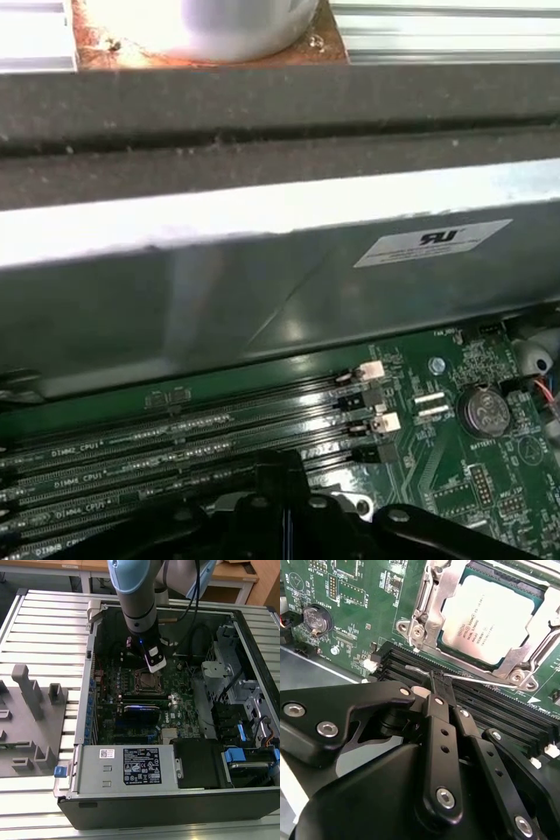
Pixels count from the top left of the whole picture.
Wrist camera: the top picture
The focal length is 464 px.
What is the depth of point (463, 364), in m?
0.21
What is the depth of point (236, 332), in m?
0.14
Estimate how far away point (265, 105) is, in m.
0.05
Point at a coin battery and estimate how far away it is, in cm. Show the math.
Position in the image: (481, 409)
Opposite edges: (471, 387), (495, 437)
Apparent size = √((495 - 471)² + (437 - 387)²) = 55 px
Physical size ≈ 2.2 cm
Distance from the camera = focal length · physical size / apparent size = 464 · 2.2 / 55 = 18.6 cm
